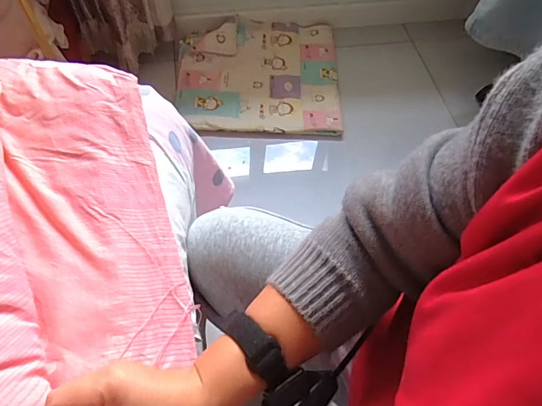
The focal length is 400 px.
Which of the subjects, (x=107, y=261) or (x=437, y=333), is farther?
(x=107, y=261)

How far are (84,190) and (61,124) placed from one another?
0.301 ft

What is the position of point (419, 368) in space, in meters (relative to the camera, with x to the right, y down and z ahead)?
(0.091, 0.102, 0.256)

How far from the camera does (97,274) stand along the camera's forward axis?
15.06 inches

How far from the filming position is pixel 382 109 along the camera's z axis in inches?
49.88

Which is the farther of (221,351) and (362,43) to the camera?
(362,43)

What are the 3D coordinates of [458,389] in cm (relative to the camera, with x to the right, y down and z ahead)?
(9.7, 9.7, 21.7)

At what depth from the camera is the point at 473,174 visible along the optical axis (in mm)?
245

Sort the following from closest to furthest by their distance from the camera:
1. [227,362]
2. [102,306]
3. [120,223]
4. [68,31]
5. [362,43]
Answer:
[227,362] → [102,306] → [120,223] → [68,31] → [362,43]

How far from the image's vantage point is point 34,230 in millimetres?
392

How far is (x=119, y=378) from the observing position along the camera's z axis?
28.1cm

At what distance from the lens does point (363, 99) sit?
1237 mm

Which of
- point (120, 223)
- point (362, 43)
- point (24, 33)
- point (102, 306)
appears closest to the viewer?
point (102, 306)

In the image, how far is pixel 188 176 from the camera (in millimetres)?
530

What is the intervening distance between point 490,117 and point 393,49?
1206mm

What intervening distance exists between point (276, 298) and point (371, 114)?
1.054m

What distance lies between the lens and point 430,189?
0.950ft

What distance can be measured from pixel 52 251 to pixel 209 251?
170mm

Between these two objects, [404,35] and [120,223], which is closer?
[120,223]

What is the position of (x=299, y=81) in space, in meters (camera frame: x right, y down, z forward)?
(0.084, -0.366, 1.181)

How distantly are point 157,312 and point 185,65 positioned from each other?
3.197ft

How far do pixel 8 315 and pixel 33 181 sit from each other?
0.525ft

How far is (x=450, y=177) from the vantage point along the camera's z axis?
10.82 inches
